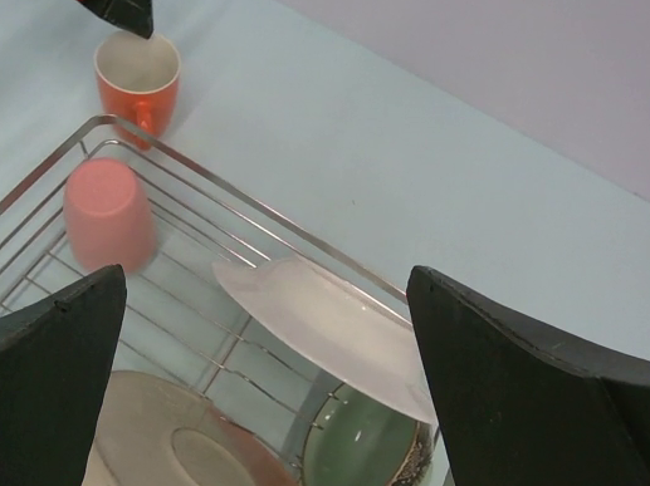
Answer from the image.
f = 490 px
To align with the gripper, the pink cup at 106,206 must be shifted in the image frame to the right.
From the jaws, the pale green bowl at 369,457 is off to the right as seen in the photo.
Looking at the image, the white plate at 307,307 is positioned relative to the pale green bowl at 369,457 in this vertical direction: up.
Horizontally in the image, the white plate at 307,307 is, relative to the pink cup at 106,206, to the right.
The answer for where the white plate at 307,307 is vertically in the image relative to the pink cup at 106,206 is down.
